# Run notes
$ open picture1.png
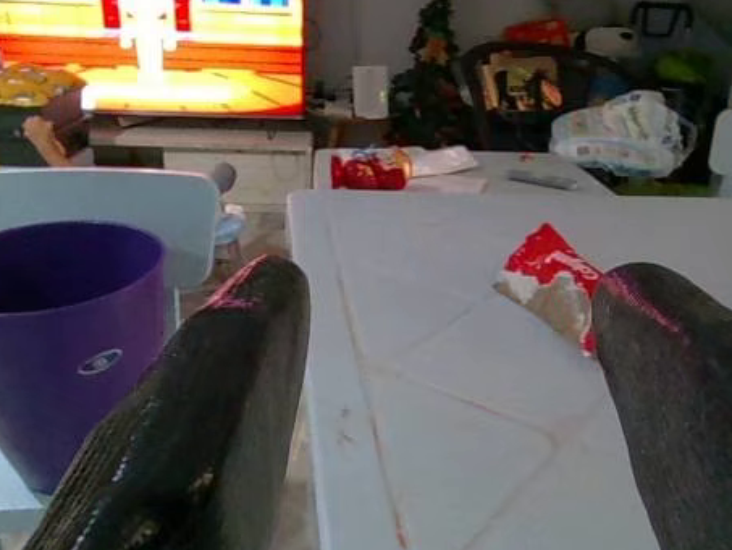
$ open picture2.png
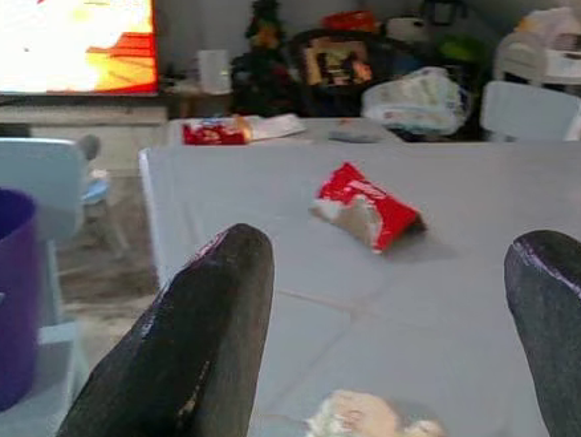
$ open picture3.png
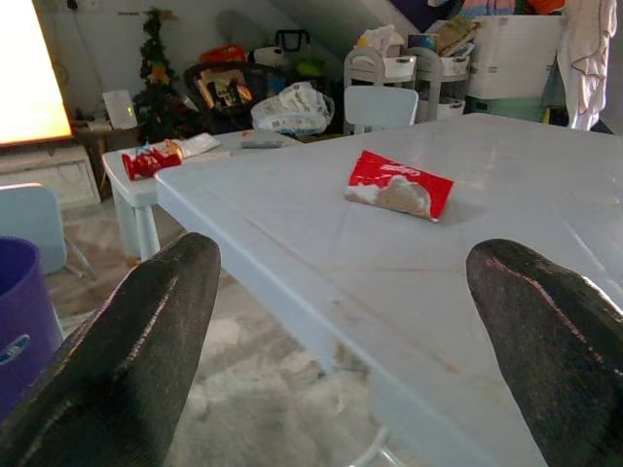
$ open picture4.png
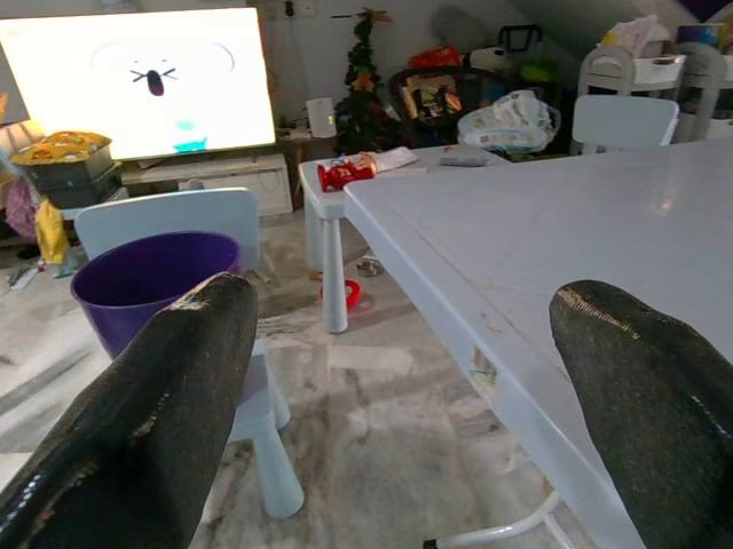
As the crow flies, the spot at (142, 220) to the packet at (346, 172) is 65 cm.
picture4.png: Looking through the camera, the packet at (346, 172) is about 143 cm away.
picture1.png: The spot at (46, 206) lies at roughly 101 cm from the camera.
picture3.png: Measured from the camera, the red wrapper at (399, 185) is 40 cm away.
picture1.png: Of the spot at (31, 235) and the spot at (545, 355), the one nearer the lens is the spot at (545, 355).
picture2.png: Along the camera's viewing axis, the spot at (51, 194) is 102 cm out.
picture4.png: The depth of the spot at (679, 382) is 7 cm.
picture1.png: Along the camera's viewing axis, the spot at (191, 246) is 105 cm out.
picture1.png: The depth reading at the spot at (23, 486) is 90 cm.
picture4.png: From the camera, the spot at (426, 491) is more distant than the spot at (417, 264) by 60 cm.
